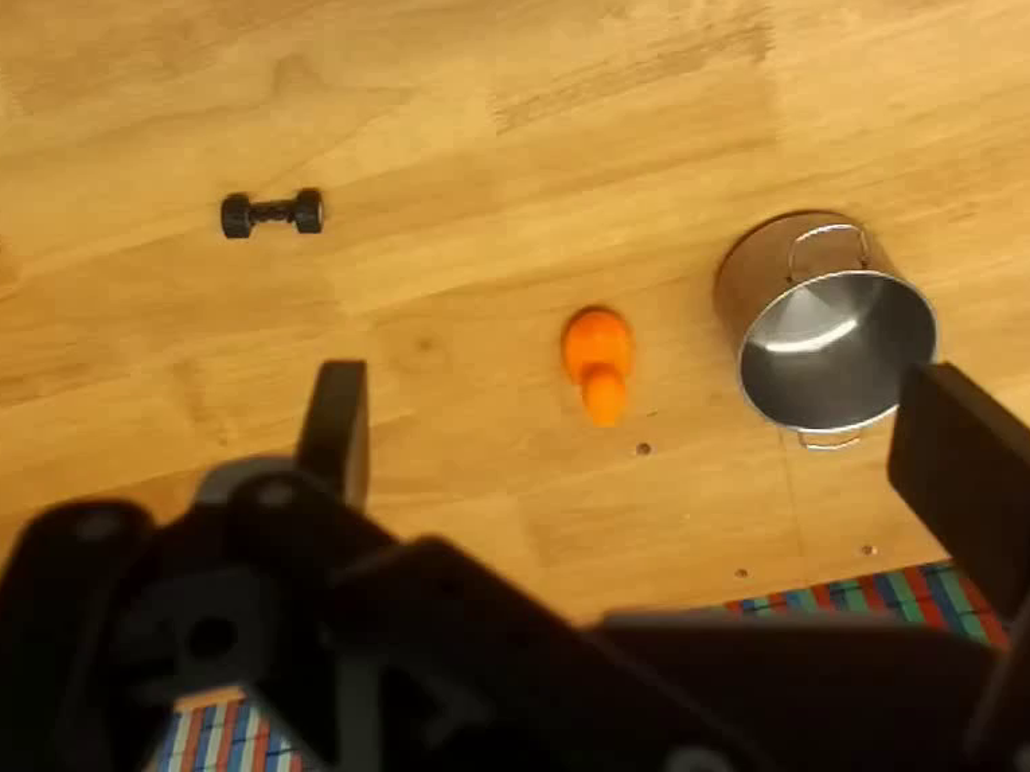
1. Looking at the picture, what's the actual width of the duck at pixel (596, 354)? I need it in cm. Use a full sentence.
To grasp the duck at pixel (596, 354), the gripper must open about 3.8 centimetres.
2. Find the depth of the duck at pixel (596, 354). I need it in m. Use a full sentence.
The range from the camera to the duck at pixel (596, 354) is 0.521 metres.
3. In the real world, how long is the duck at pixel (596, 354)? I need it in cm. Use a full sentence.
Tip to tip, the duck at pixel (596, 354) measures about 6.4 centimetres.
